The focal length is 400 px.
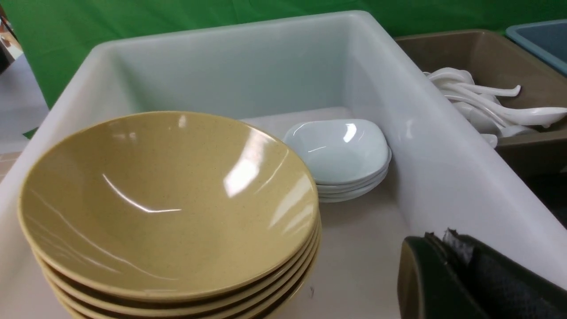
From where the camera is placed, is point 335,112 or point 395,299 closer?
point 395,299

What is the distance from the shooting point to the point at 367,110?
0.56 metres

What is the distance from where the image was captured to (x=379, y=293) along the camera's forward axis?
38.7 cm

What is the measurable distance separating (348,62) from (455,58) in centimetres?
19.0

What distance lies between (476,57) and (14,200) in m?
0.66

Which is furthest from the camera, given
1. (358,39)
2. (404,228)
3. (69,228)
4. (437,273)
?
(358,39)

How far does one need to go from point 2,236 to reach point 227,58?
386mm

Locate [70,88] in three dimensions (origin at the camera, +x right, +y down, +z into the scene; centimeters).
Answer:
(-25.0, -8.8, 46.8)

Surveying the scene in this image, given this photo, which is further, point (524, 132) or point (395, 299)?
point (524, 132)

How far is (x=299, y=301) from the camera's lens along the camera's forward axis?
384mm

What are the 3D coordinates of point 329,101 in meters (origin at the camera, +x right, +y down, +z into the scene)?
(0.072, -0.104, 0.659)

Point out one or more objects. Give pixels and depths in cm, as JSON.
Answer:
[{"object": "bowls", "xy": [168, 200], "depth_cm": 38.4}]

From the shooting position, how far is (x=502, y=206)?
0.927ft

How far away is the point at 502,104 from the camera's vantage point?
0.59 meters

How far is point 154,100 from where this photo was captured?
2.042 ft

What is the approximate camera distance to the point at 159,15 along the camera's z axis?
0.60 m

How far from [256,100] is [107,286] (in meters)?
0.44

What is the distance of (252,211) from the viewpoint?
0.37 metres
